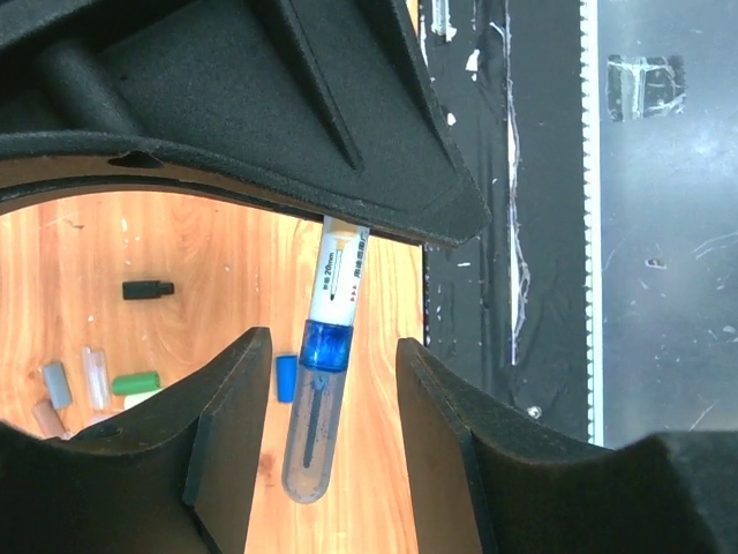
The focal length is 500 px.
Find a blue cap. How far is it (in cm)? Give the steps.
Position in the image: (285, 360)
Endpoints: (286, 356), (286, 402)
Apparent size = 402 - 356 = 46 px
Real size ≈ 3.2 cm
Depth = focal length * real size / apparent size = 500 * 3.2 / 46 = 34.8 cm
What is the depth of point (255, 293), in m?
0.354
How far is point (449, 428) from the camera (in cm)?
8.0
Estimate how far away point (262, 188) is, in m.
0.098
